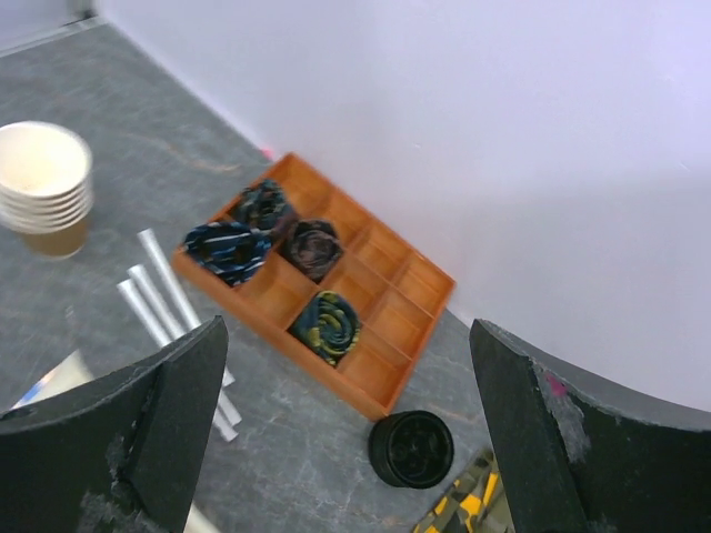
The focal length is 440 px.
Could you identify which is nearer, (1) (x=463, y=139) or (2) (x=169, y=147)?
(1) (x=463, y=139)

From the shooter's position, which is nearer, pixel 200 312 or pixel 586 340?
pixel 200 312

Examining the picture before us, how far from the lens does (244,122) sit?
0.74 metres

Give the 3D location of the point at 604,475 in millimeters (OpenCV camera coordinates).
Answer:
(41, 34, 70)

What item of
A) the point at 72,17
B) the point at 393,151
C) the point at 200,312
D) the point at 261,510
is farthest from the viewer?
the point at 72,17

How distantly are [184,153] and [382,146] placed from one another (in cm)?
31.1

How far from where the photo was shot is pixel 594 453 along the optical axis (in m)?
0.07

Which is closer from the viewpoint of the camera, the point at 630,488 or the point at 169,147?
the point at 630,488

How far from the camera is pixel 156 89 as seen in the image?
715mm

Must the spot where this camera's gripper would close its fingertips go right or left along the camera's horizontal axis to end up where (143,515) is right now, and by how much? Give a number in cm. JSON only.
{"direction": "left", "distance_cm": 4.2}

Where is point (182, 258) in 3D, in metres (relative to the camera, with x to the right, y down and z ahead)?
(-0.216, -0.012, 0.547)

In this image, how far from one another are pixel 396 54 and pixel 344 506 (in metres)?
0.56

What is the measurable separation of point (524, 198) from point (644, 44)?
205mm

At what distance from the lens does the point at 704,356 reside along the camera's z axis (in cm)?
56.6

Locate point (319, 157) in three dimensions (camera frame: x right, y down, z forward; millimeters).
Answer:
(-55, -179, 703)

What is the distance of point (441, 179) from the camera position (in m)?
0.61

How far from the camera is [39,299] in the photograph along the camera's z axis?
50.3 cm

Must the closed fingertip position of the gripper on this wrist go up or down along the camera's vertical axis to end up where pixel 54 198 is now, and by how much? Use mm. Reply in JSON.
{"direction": "up", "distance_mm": 88}

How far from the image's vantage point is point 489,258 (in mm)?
651

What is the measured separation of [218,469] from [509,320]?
48.3 cm

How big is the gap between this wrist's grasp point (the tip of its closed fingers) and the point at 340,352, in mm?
426

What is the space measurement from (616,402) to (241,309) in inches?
20.58

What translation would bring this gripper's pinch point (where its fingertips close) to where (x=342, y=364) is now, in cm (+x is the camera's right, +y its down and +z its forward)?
(-1.3, 11.7, 46.6)

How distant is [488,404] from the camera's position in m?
0.13

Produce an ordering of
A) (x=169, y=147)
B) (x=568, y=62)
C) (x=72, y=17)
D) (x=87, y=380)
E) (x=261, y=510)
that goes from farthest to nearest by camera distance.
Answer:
(x=72, y=17) → (x=169, y=147) → (x=261, y=510) → (x=568, y=62) → (x=87, y=380)

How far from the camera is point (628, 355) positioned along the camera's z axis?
62.7cm

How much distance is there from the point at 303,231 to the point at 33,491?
0.56m
